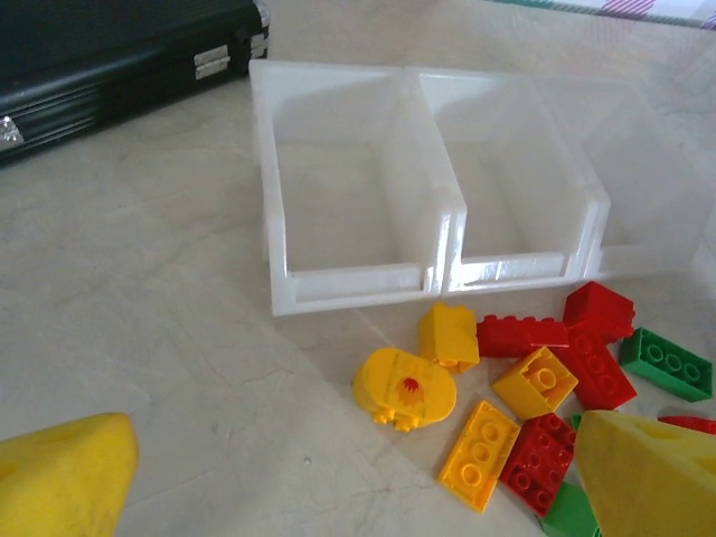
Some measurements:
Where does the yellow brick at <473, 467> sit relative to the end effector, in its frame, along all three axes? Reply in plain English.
My fingers reach the yellow brick at <473, 467> once I move 7.8cm right, 16.4cm down and 12.8cm forward.
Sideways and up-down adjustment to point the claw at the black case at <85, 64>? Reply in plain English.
For a straight-on approach to the black case, shift the end effector 18.4cm left and 6.8cm up.
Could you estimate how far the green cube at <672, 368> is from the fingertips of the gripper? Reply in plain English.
Distance from the fingertips to the green cube at <672, 368>: 35.4cm.
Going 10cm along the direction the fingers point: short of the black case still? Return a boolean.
True
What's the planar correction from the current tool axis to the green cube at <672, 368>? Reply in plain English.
Aligning the claw with the green cube at <672, 368> in the gripper frame takes 25.1cm right and 14.6cm down.
